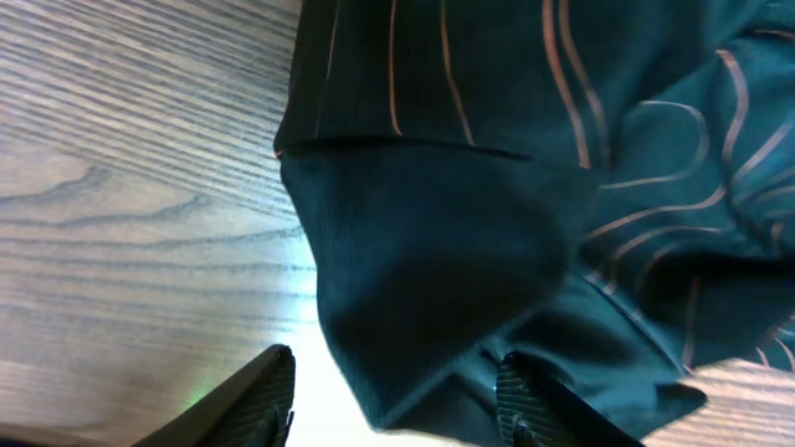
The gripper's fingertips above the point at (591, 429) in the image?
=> yes
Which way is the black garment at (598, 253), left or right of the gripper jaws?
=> right
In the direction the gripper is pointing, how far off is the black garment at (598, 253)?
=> 4.8 cm
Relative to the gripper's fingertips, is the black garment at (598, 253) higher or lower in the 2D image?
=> higher
